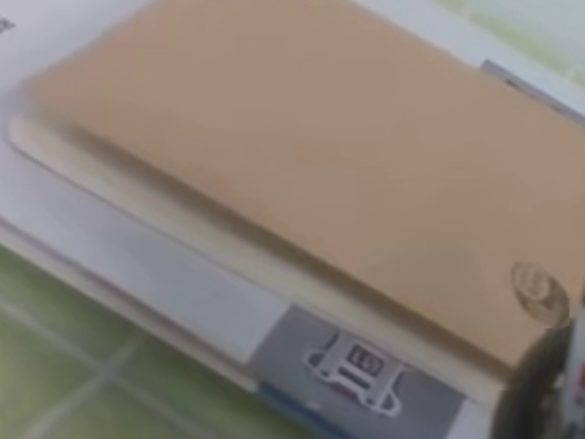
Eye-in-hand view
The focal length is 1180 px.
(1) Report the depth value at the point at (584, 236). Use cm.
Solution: 31.4 centimeters
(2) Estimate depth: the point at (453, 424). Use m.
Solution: 0.250 meters
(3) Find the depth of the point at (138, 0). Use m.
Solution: 0.339 meters
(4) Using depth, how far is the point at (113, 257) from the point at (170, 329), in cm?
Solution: 2.1 centimeters
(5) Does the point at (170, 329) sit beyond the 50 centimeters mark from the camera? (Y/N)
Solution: N
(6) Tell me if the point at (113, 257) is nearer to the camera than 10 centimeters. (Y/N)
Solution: N
